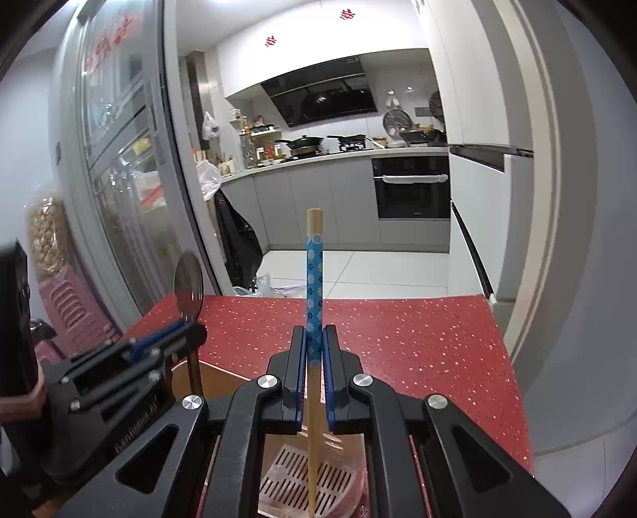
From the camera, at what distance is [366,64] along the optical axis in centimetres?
144.9

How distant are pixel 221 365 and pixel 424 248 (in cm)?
170.1

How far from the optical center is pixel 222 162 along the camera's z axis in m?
2.095

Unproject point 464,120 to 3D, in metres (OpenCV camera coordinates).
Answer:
(0.443, -0.440, 0.506)

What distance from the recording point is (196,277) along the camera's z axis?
0.163m

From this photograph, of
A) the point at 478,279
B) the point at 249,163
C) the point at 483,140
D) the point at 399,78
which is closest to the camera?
the point at 483,140

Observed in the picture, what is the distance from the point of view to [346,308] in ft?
1.395

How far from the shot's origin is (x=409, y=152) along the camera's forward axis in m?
1.412

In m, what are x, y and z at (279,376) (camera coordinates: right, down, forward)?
(-0.012, 0.039, 0.086)

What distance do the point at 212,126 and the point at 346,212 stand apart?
1.510m

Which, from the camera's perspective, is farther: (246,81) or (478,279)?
(246,81)

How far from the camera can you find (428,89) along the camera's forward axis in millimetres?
1448

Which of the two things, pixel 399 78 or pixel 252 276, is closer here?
pixel 252 276

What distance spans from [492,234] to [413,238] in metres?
1.352

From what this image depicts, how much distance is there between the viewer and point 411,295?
1312 mm

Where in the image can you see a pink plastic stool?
[76, 311]

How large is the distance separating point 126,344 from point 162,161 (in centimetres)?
45.7

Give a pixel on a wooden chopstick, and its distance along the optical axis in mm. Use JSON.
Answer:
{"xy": [313, 275], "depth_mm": 118}

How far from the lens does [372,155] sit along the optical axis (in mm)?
1533
